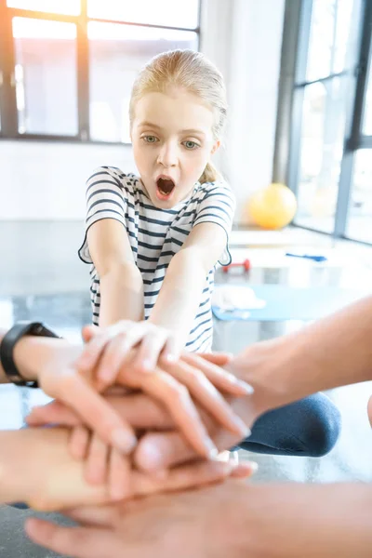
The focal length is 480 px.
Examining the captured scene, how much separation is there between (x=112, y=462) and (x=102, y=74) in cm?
591

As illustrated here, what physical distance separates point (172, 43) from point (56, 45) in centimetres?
135

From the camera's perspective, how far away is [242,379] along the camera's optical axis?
70 centimetres

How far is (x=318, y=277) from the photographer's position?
314cm

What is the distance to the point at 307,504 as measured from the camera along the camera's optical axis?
436 millimetres

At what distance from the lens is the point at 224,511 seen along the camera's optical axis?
0.44 m

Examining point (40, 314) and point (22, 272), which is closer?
point (40, 314)

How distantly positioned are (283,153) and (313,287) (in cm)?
329

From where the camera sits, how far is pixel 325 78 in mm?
4945

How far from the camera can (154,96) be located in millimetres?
1046

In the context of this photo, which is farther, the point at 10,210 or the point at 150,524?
the point at 10,210

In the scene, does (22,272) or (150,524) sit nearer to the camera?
(150,524)

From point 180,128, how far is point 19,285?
6.59 ft

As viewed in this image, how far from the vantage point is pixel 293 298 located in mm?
2586

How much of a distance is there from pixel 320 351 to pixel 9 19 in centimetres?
553

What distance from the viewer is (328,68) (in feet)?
16.6

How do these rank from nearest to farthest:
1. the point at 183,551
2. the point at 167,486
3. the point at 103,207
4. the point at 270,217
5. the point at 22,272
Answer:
the point at 183,551, the point at 167,486, the point at 103,207, the point at 22,272, the point at 270,217

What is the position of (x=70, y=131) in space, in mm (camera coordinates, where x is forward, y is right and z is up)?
(5668, -1365, 1738)

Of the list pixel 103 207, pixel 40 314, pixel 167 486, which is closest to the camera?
pixel 167 486

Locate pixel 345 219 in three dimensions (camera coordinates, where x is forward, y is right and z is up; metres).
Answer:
(4.73, 1.57, 0.59)

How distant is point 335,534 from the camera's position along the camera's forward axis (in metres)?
0.40

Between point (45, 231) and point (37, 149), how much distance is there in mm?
1122

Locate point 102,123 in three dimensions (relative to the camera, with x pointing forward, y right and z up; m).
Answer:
(5.72, -0.99, 1.85)
